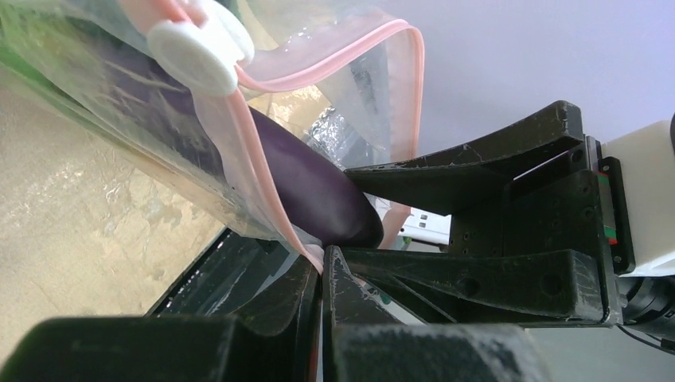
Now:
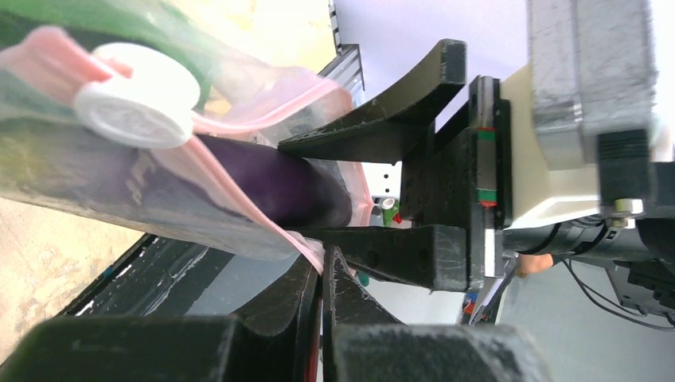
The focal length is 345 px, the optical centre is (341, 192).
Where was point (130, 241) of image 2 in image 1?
[158, 294]
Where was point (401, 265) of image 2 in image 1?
moved
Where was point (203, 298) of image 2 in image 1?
hidden
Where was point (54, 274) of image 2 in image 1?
hidden
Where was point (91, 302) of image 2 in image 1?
hidden
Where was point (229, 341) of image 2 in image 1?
on the gripper
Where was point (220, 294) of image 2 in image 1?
hidden
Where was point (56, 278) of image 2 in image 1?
hidden
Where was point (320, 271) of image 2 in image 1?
on the gripper
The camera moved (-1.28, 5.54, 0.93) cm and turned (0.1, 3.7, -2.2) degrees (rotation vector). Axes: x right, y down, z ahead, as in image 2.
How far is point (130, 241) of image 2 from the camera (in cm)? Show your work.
Same point in image 1: (158, 294)
Lens distortion: small
With the camera's turn undone = (158, 294) rotated by (-0.1, -3.7, 2.2) degrees = (124, 291)
Parallax in y = 291 - 241 = 50 px
Pixels from centre = 291 - 192 = 99 px
Depth = (focal length × move down - pixels from centre × move ahead) / parallax = (345 × 5.54 - 99 × 0.93) / 50 = (1911.3 - 92.07) / 50 = 1819.23 / 50 = 36.4 cm
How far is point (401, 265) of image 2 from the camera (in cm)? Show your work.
Same point in image 1: it moved, so can't triangulate
Depth ≈ 13.4 cm
